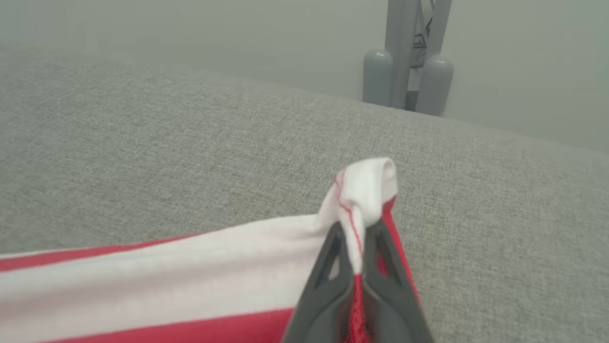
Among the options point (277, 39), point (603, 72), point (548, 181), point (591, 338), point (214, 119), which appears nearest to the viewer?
point (591, 338)

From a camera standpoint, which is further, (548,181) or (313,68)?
(313,68)

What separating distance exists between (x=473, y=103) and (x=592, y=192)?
1.255ft

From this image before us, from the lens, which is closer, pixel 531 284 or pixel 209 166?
pixel 531 284

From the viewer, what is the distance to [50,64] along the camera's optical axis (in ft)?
0.823

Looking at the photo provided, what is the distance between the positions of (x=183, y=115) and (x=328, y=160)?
81 millimetres

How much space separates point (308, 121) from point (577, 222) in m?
0.125

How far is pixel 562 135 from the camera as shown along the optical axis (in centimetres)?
46.4

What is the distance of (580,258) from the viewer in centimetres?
11.6

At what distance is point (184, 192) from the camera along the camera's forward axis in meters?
0.155

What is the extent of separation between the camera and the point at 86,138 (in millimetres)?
187

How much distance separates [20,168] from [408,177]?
6.53 inches

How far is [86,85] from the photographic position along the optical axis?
227 mm

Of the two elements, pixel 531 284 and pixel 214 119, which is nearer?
pixel 531 284

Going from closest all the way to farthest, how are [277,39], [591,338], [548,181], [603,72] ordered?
[591,338]
[548,181]
[603,72]
[277,39]

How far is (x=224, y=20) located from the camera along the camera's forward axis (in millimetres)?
561

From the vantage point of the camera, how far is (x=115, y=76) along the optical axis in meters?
0.232

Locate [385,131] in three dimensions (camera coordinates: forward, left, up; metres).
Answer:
(0.178, -0.039, 0.019)

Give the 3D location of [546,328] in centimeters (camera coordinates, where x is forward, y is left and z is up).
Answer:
(10.0, -7.2, -4.7)

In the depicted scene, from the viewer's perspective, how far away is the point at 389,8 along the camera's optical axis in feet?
1.476

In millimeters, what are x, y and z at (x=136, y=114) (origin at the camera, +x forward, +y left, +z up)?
(200, 83, 28)

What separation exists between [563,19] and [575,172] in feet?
1.063

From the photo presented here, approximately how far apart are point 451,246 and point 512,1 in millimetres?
384
